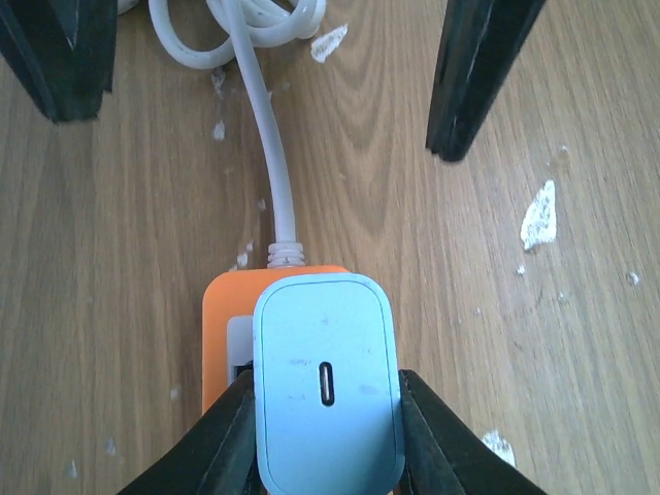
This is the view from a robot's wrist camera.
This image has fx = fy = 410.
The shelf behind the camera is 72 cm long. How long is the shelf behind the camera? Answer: The shelf behind the camera is 72 cm long.
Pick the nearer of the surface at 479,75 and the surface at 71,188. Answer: The surface at 479,75
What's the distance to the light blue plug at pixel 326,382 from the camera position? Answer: 3.0 in
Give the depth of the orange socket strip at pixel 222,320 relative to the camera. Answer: 4.8 in
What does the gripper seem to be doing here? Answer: It seems to be holding a light blue plug-like piece over an orange socket strip, perhaps to plug it in or pull it out.
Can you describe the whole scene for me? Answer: A gripper with dark fingers holds a light blue, rounded piece with a small dark slot over an orange and grey block. A white cable runs from the block to a coil at the top of the view. Everything sits over a brown wood-grain surface with pale chipped patches.
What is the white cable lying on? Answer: The white cable is lying on the brown wood-grain surface.
